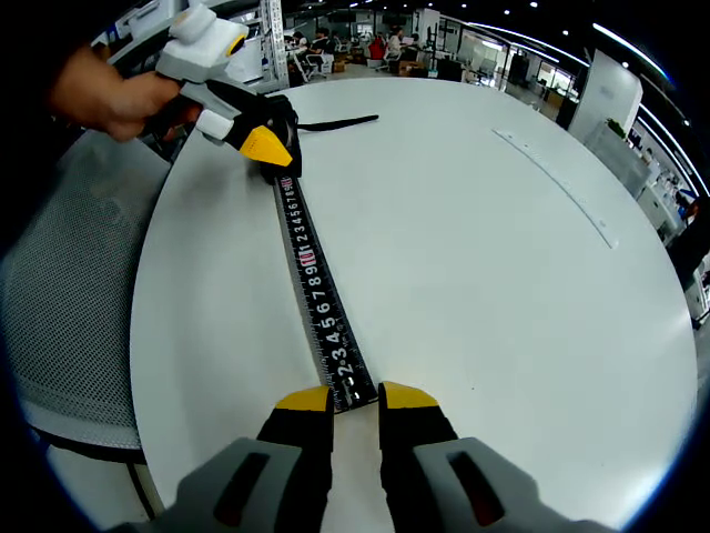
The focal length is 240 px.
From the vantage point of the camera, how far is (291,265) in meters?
0.168

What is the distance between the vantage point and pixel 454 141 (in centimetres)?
28.0

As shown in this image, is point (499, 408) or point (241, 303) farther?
point (241, 303)

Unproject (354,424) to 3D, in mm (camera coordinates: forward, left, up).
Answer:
(114, 2, -84)

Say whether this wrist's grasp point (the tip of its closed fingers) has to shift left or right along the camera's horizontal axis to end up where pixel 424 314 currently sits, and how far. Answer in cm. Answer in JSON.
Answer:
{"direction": "right", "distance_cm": 3.9}

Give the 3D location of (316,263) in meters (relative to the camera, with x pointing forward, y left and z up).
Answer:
(0.158, 0.028, 0.008)

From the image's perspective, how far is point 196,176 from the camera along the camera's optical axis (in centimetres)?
25.1

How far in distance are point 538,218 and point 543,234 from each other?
0.027 metres

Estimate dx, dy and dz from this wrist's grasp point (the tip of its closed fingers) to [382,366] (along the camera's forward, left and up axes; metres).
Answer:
(0.007, -0.010, 0.007)

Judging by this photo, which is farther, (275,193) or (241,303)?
(275,193)

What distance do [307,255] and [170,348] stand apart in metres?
0.134

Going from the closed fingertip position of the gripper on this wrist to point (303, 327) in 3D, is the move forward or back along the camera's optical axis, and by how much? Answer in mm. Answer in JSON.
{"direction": "forward", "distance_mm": 20}

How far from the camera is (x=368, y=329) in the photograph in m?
0.145

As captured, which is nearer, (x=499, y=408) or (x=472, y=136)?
(x=499, y=408)

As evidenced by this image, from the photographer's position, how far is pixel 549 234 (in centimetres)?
18.9

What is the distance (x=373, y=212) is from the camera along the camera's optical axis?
0.645 feet

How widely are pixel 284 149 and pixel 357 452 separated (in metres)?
0.239

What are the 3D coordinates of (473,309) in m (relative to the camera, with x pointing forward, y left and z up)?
(0.150, -0.080, -0.024)

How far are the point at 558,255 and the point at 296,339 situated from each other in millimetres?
254

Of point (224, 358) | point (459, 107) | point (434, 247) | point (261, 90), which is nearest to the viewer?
point (224, 358)

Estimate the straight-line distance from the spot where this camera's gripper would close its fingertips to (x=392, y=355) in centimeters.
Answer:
2.3

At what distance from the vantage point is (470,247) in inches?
7.01

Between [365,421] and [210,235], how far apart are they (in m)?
0.202

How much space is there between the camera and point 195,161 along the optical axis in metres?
0.278

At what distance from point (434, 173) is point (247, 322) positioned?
23.0 centimetres

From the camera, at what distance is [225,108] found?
14.0 centimetres

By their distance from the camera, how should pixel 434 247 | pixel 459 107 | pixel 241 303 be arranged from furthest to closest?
pixel 459 107 > pixel 434 247 > pixel 241 303
